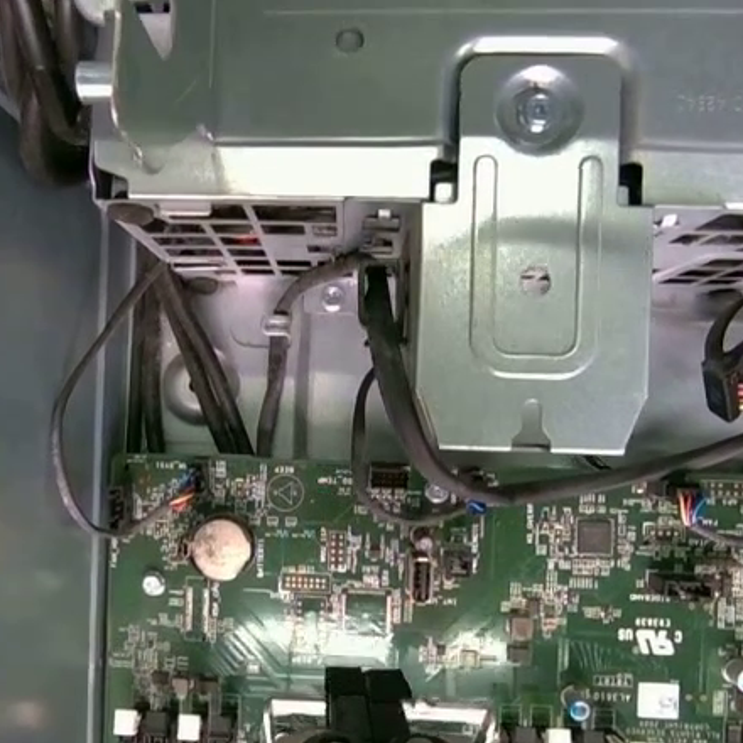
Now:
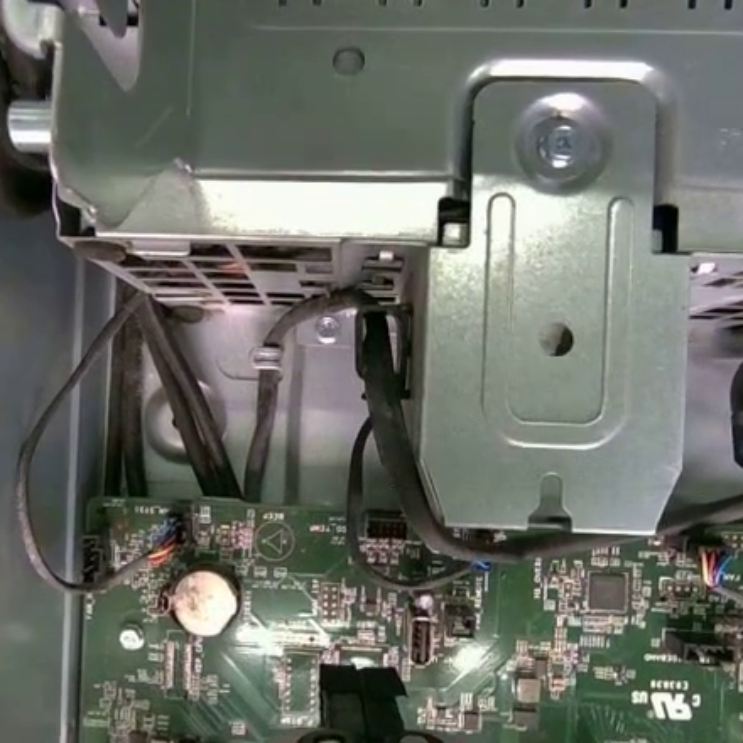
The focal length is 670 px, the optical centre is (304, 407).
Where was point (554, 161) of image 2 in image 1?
[532, 126]
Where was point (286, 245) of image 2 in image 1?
[296, 205]
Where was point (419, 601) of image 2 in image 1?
[420, 545]
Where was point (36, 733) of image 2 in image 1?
[68, 667]
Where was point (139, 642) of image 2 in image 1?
[160, 588]
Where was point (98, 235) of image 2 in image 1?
[130, 197]
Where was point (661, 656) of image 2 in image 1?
[645, 595]
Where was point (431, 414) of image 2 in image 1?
[425, 349]
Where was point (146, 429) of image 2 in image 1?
[164, 394]
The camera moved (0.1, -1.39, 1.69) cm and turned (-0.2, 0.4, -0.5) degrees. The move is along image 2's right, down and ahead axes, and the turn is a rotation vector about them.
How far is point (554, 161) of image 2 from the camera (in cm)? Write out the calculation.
Same point in image 1: (532, 126)
Lens distortion: small
Without the rotation = (532, 126) rotated by (0.2, -0.4, 0.5) degrees = (530, 126)
Shift in y = 126 - 161 = -35 px
Pixels from centre = 126 - 407 = -281 px
Depth = (focal length * move down - pixels from centre * move ahead) / shift = (670 * (-1.39) - (-281) * 1.69) / (-35) = (-931.3 - (-474.89)) / (-35) = -456.41 / (-35) = 13.0 cm
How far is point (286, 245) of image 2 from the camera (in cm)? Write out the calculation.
Same point in image 1: (296, 205)
Lens distortion: small
Without the rotation = (296, 205) rotated by (0.2, -0.4, 0.5) degrees = (293, 202)
Shift in y = 202 - 245 = -43 px
Pixels from centre = 202 - 407 = -205 px
Depth = (focal length * move down - pixels from centre * move ahead) / shift = (670 * (-1.39) - (-205) * 1.69) / (-43) = (-931.3 - (-346.45)) / (-43) = -584.85 / (-43) = 13.6 cm
